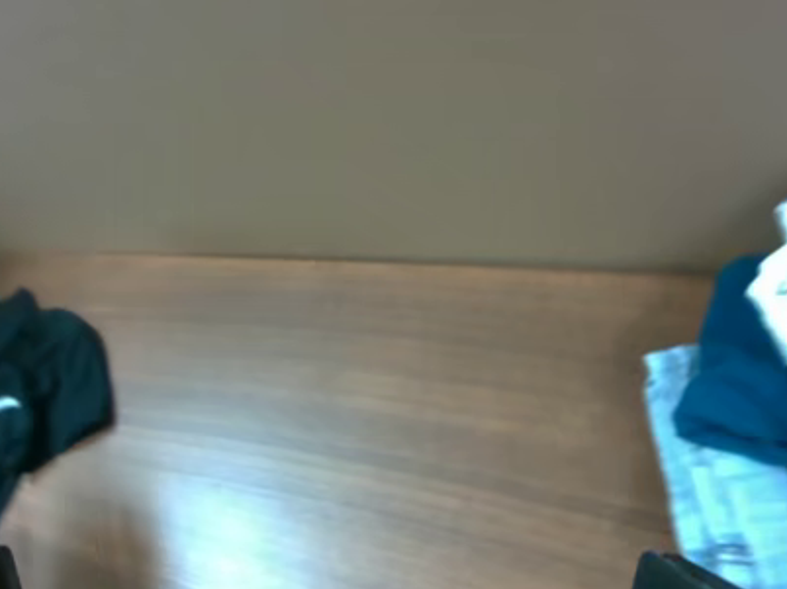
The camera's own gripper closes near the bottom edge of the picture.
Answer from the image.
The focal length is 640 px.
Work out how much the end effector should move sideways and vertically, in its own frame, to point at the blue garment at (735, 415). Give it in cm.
24.0 cm right, 12.7 cm down
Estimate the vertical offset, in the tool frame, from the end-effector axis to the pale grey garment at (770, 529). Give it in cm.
17.3 cm down
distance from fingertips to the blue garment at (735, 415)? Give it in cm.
37.8 cm
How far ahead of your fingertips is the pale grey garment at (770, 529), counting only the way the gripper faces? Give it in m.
0.215 m
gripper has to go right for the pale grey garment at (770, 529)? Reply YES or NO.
YES
